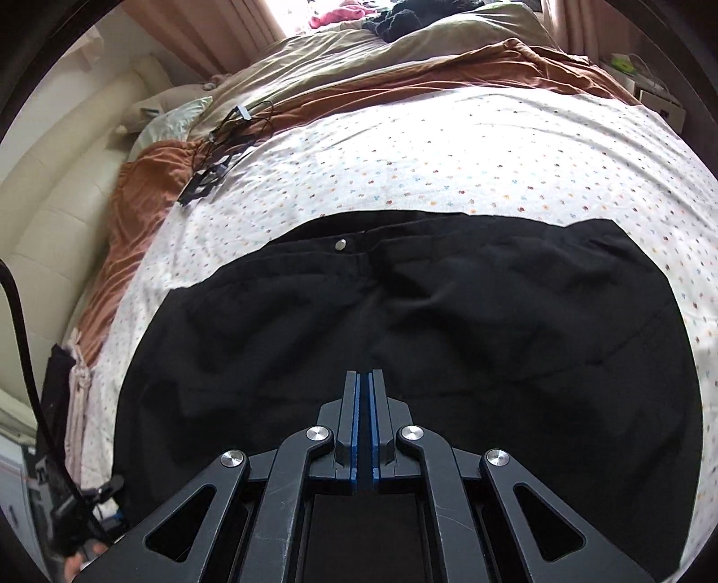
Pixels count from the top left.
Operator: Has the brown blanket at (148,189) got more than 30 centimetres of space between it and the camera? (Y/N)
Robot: Y
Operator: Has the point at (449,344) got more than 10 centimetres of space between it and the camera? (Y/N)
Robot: Y
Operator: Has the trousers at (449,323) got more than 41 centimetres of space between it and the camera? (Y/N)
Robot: N
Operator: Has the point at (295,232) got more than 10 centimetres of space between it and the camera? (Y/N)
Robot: Y
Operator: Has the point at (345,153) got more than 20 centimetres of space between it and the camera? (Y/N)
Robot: Y
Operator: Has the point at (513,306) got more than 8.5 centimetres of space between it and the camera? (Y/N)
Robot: Y
